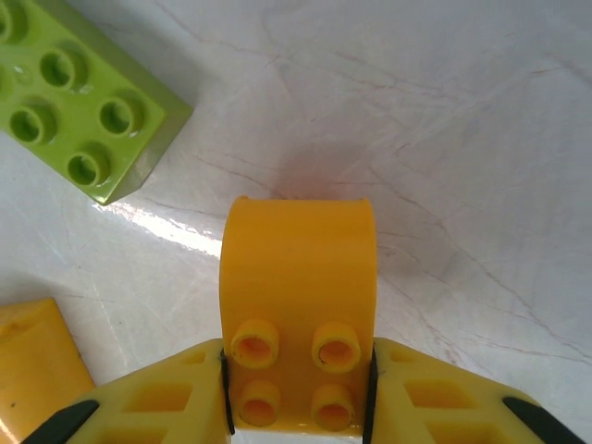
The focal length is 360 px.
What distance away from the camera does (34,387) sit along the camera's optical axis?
116mm

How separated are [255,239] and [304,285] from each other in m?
0.014

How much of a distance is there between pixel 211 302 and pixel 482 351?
0.306 ft

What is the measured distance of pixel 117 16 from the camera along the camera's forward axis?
97 millimetres

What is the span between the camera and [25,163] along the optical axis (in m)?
0.112

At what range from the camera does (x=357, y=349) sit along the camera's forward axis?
7.2 cm

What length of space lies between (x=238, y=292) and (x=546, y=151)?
3.60 inches

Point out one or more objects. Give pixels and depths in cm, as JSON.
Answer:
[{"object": "yellow-orange curved brick", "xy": [298, 277], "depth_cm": 7.4}]

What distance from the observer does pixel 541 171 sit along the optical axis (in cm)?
10.1

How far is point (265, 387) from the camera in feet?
0.257

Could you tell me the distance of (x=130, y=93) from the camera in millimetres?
85

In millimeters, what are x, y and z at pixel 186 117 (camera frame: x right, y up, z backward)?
(-29, 30, -101)

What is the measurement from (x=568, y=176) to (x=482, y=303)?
4.5 centimetres

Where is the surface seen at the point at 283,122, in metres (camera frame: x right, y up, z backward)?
(-0.002, 0.028, -0.102)

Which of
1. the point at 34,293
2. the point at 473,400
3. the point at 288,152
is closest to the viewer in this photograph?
the point at 473,400

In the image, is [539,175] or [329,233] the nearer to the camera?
[329,233]

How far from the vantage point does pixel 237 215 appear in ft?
0.270

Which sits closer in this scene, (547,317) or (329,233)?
(329,233)
